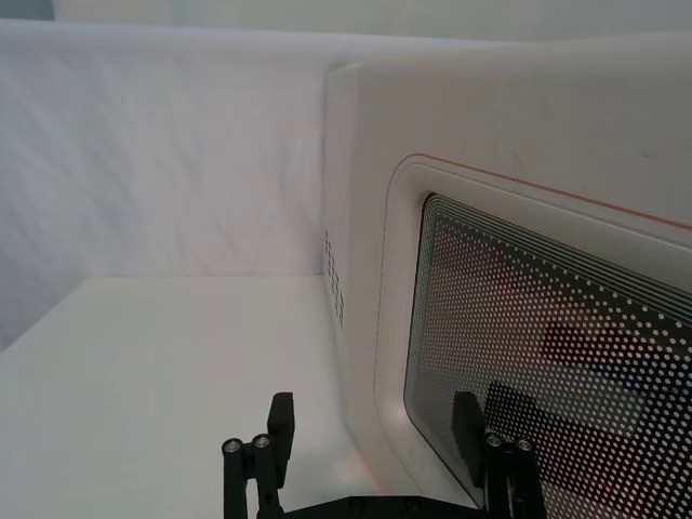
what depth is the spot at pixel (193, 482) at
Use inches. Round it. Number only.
10
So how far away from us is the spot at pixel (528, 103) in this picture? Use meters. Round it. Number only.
0.12
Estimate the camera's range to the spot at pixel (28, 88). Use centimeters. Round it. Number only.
44
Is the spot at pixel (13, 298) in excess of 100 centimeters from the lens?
no
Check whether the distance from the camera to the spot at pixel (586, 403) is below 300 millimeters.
yes
